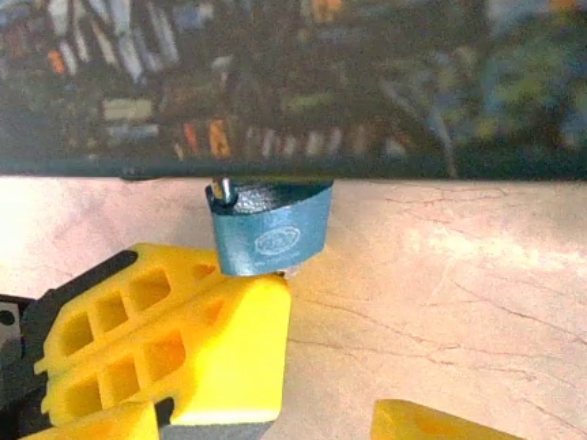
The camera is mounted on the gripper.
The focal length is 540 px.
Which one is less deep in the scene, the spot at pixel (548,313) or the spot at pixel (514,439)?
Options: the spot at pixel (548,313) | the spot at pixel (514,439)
the spot at pixel (514,439)
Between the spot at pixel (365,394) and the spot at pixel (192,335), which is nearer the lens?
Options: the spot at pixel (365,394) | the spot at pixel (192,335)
the spot at pixel (192,335)
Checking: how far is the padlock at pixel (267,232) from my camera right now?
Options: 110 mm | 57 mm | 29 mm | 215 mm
110 mm
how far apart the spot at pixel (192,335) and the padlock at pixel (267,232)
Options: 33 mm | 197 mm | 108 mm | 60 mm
33 mm
